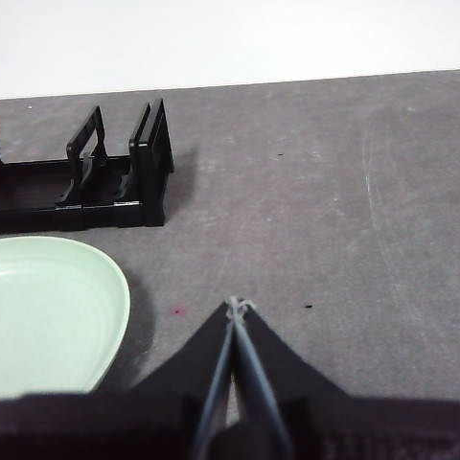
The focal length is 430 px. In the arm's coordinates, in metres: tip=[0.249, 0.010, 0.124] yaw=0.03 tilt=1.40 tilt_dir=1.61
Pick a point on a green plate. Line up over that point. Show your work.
Green plate: at (14, 327)
Where the gripper would land: below the picture
Offset right in the picture ~ -0.154 m
Offset up in the picture ~ 0.113 m
Picture right, in the arm's axes = (cos(yaw), sin(yaw)) = (cos(0.03), sin(0.03)) = (1.000, 0.030)
Picture up, in the arm's axes = (-sin(yaw), cos(yaw)) = (-0.030, 1.000)
Move = offset right * picture right + offset up * picture up = -0.154 * (1.000, 0.030) + 0.113 * (-0.030, 1.000) = (-0.157, 0.108) m
Target = tip + move = (0.249, 0.010) + (-0.157, 0.108) = (0.092, 0.118) m
Distance to move = sqrt((-0.157)**2 + 0.108**2) = 0.191 m
Already lined up (within 0.02 m)? 0.191 >= 0.02, so no
